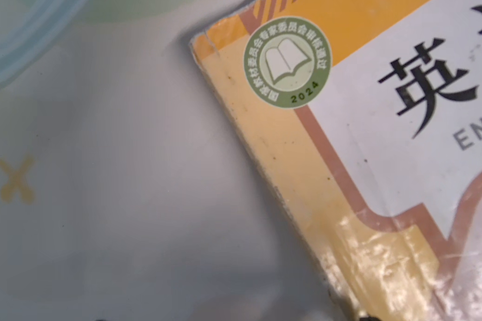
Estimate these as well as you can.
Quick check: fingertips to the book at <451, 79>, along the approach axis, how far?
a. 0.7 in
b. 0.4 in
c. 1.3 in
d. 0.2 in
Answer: c
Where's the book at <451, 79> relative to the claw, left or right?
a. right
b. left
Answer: a
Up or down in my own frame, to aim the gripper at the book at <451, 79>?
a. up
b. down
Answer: a
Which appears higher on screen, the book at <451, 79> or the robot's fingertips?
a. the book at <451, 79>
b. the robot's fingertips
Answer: a
